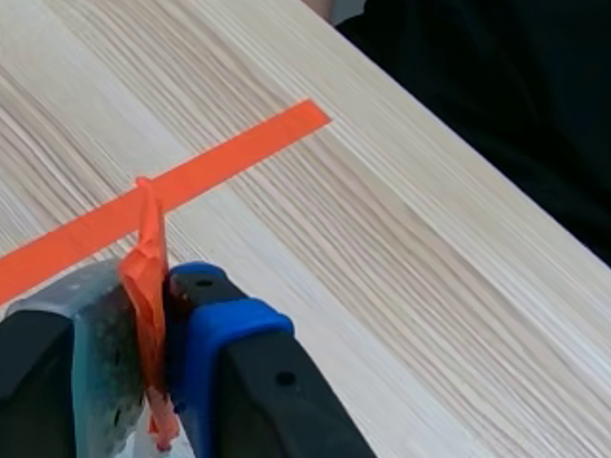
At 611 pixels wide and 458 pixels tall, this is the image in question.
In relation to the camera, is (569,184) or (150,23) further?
(569,184)

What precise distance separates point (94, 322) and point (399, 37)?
0.57 metres

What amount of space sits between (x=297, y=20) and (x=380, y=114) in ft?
0.28

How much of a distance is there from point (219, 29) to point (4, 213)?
0.18 metres

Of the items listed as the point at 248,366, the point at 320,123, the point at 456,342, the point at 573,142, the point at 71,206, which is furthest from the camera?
the point at 573,142

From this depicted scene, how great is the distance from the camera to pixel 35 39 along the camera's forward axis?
1.311ft

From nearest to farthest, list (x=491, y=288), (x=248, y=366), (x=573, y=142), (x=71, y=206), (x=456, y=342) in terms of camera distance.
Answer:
(x=248, y=366) → (x=71, y=206) → (x=456, y=342) → (x=491, y=288) → (x=573, y=142)

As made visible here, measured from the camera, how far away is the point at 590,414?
368mm

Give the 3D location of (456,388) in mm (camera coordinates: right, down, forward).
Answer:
(69, 74, 353)

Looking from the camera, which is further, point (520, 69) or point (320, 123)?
point (520, 69)

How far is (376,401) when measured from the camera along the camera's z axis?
1.097 ft

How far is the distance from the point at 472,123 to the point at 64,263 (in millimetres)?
388

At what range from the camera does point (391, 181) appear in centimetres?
42.0

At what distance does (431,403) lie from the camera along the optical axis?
0.34 m

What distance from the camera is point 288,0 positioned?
19.25 inches

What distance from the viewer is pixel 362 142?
431mm

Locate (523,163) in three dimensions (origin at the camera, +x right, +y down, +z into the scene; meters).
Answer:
(0.168, -0.050, 0.606)

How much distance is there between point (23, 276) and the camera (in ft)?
1.03

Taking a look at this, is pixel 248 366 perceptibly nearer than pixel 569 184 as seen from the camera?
Yes

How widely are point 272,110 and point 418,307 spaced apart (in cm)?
13.8

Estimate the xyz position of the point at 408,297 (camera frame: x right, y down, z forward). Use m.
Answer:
(0.050, 0.034, 0.376)

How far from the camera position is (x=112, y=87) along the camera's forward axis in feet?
1.30
